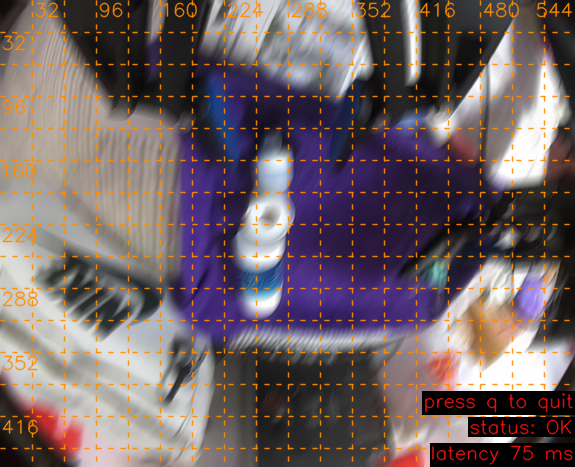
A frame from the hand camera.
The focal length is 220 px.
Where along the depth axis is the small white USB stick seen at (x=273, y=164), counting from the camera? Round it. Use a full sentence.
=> Along the camera's viewing axis, the small white USB stick seen at (x=273, y=164) is 13 centimetres out.
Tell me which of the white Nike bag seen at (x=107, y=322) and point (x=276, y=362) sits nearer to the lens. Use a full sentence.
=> Of the white Nike bag seen at (x=107, y=322) and point (x=276, y=362), the one in front from the camera's view is the white Nike bag seen at (x=107, y=322).
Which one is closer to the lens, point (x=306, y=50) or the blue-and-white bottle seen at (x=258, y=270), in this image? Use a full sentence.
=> For point (x=306, y=50) versus the blue-and-white bottle seen at (x=258, y=270), closer to the camera is point (x=306, y=50).
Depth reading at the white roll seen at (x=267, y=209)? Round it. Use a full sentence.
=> The range from the camera to the white roll seen at (x=267, y=209) is 14 centimetres.
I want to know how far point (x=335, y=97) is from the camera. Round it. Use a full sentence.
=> The estimated depth of point (x=335, y=97) from the camera is 13 centimetres.
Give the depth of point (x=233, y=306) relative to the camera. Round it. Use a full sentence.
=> Point (x=233, y=306) sits 20 centimetres from the camera.
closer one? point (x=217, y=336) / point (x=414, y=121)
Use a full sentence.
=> When point (x=217, y=336) and point (x=414, y=121) are compared by distance to the camera, the closer is point (x=414, y=121).
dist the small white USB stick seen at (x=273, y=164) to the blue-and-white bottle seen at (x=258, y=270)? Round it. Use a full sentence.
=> Measured point to point, the small white USB stick seen at (x=273, y=164) and the blue-and-white bottle seen at (x=258, y=270) are 7 centimetres apart.
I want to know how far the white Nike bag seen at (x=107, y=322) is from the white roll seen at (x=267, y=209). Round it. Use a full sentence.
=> Between the white Nike bag seen at (x=107, y=322) and the white roll seen at (x=267, y=209), the distance is 16 centimetres.
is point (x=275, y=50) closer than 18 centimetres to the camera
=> Yes
